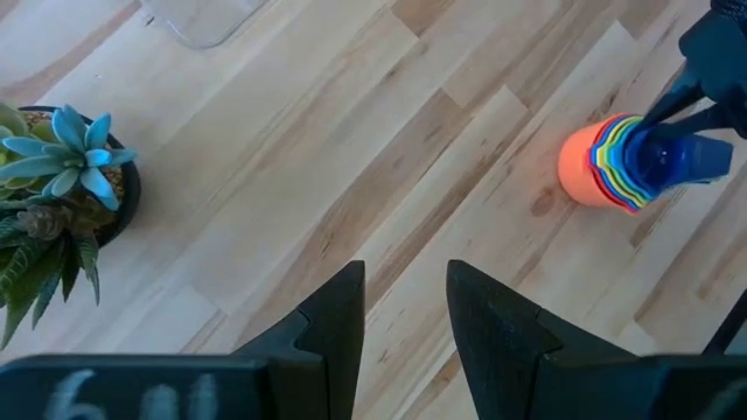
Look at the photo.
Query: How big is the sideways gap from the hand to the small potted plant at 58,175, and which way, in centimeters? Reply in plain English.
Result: The arm's lateral step to align the jaws with the small potted plant at 58,175 is 19.1 cm to the left.
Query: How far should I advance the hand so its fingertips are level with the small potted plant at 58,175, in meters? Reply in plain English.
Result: Moving straight along its axis, the tool tip reaches the level of the small potted plant at 58,175 after 0.110 m.
